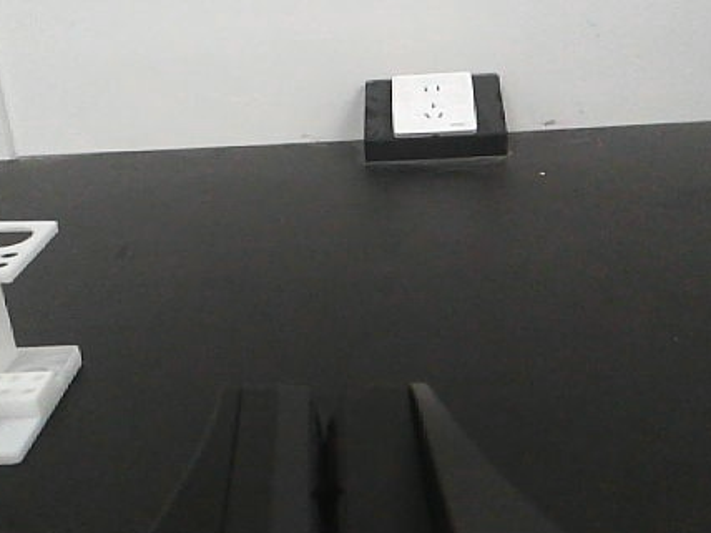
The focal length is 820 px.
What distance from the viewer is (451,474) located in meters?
0.092

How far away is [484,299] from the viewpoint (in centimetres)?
52.1

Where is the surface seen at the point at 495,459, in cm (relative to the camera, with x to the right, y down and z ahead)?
(6.4, 8.7, 38.4)

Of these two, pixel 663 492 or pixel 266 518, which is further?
pixel 663 492

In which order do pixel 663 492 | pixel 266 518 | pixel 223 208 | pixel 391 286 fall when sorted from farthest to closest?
pixel 223 208
pixel 391 286
pixel 663 492
pixel 266 518

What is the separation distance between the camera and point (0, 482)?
382mm

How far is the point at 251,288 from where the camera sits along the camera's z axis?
0.551 metres

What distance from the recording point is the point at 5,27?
0.886 metres

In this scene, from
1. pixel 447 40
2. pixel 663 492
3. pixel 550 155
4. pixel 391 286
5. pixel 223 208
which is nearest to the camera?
pixel 663 492

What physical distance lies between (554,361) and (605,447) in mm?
74

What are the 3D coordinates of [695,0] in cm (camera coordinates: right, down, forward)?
(34.7, -27.3, 85.2)

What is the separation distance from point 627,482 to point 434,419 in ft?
0.953

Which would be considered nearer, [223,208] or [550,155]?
[223,208]

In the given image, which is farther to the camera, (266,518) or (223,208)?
(223,208)

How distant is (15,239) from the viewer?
0.699m

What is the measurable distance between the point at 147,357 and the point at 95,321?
2.53 inches

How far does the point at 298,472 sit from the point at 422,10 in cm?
83.0

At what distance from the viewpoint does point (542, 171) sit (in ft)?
2.351

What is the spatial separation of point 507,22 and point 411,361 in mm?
528

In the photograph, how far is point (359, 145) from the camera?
855mm

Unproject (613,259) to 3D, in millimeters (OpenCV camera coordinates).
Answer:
(172, -5, 560)

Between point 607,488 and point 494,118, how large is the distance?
0.515m

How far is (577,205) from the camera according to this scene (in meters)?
0.647
